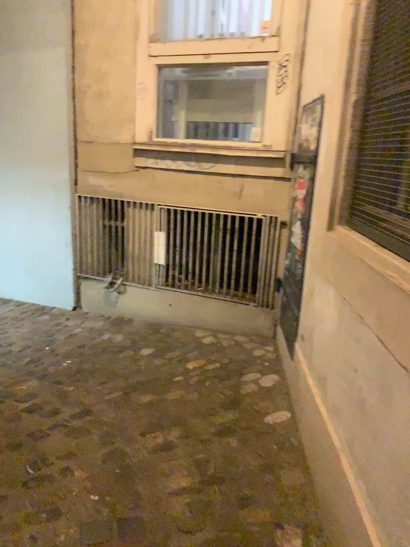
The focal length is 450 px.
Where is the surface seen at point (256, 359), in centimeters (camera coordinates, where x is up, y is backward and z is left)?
(-54, -268, -31)

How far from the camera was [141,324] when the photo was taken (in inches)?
126

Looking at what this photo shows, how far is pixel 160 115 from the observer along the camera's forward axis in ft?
9.70

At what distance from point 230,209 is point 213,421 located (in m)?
1.31

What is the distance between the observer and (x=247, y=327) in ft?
9.84

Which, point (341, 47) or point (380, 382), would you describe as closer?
point (380, 382)

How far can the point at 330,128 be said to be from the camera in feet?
6.15

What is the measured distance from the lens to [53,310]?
363 cm

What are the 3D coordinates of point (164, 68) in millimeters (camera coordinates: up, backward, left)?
(1271, -2887, 254)

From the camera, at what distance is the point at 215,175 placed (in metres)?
2.83

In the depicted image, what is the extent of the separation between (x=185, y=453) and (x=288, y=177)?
161 centimetres

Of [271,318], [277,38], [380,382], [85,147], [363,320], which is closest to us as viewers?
[380,382]

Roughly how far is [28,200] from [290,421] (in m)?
2.63

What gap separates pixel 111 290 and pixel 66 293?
44 centimetres

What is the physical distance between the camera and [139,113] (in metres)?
2.95

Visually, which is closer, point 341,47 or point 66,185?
point 341,47

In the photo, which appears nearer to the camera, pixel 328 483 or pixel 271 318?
pixel 328 483

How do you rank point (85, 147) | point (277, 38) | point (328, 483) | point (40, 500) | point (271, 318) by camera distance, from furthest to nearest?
1. point (85, 147)
2. point (271, 318)
3. point (277, 38)
4. point (40, 500)
5. point (328, 483)

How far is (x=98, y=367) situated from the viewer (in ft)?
8.57

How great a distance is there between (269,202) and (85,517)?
1.90 metres

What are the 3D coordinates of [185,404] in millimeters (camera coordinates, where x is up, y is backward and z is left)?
(-673, -2230, 91)

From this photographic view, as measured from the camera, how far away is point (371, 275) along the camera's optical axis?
3.94ft

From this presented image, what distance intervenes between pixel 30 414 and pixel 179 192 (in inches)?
62.9
